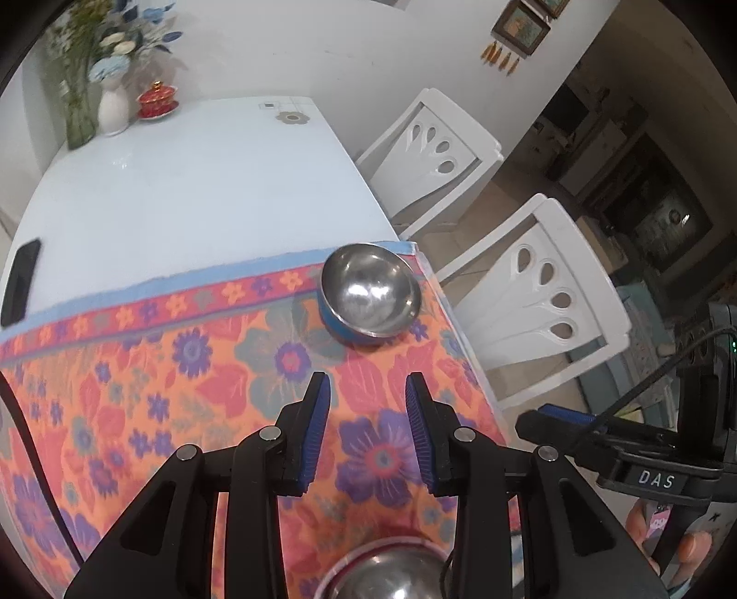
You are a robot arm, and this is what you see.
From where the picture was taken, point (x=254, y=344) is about 29.7 cm away.
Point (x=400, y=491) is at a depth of 26.6 cm.
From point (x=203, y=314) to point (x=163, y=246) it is 13.7 cm.
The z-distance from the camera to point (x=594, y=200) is 344.6 cm.
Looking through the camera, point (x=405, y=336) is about 36.6 cm away.
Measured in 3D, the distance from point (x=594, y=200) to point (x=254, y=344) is 550.3 cm.
